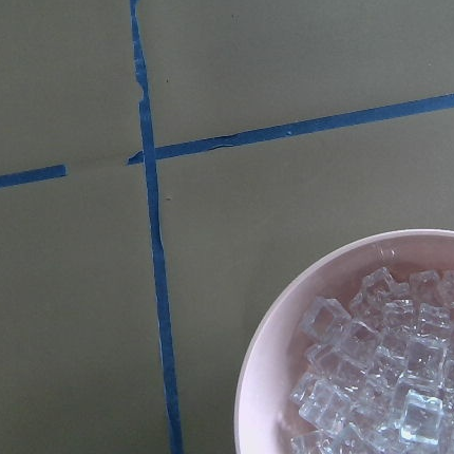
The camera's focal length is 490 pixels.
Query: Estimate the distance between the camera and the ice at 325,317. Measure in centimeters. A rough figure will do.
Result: 32cm
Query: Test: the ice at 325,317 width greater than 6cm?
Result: no
